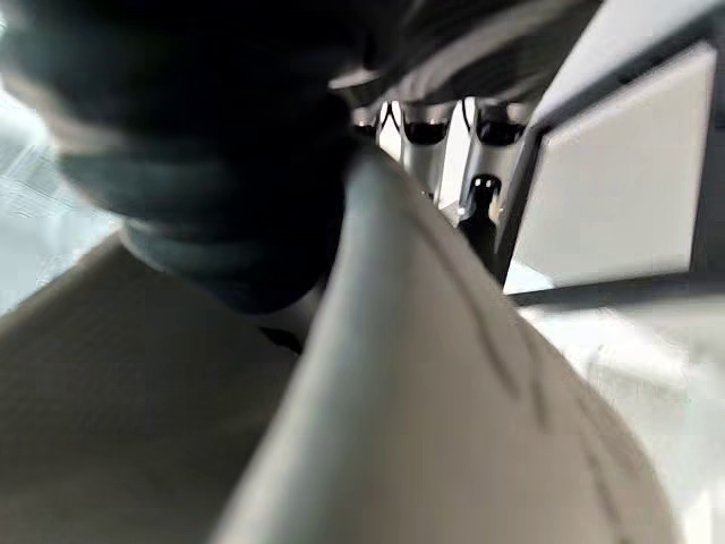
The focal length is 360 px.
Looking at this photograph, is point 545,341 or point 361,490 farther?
point 545,341

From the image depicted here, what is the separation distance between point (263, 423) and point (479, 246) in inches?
4.05

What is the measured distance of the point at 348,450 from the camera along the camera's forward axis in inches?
1.53

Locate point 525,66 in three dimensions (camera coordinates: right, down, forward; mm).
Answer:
(34, -42, 68)

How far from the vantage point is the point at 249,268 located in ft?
0.20

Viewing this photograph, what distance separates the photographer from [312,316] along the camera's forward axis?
0.07 meters

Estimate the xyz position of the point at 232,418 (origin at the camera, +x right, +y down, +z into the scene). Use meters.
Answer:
(-0.022, 0.025, 0.069)

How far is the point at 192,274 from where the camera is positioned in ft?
0.21

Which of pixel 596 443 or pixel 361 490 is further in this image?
pixel 596 443

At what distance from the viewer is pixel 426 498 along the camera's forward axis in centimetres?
4.0

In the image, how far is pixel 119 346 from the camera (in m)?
0.06

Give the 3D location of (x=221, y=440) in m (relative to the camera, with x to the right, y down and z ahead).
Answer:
(-0.023, 0.028, 0.066)

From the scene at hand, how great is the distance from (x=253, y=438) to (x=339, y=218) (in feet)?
0.15

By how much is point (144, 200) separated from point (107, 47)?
0.02 m

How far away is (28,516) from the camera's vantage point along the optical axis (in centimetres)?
6.0

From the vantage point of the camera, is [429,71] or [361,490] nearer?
[361,490]

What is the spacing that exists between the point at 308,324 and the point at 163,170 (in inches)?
1.33

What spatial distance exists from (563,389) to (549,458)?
0.01 m

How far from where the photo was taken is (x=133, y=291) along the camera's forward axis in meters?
0.07

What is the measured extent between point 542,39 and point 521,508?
82 mm

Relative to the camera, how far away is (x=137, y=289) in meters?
0.07
